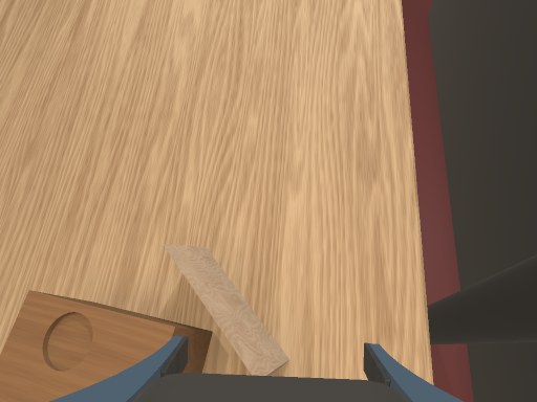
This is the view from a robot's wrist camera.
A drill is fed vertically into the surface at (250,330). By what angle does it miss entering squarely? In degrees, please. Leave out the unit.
72
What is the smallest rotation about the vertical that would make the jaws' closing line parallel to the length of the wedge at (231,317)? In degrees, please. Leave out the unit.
49
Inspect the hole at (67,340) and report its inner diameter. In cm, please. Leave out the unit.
3.2
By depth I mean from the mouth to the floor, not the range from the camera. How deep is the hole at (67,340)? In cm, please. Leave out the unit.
0.4
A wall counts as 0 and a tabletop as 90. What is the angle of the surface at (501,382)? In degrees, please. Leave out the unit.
0
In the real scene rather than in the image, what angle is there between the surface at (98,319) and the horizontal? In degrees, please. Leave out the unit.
0
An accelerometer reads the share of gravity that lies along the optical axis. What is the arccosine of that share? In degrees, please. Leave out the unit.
25
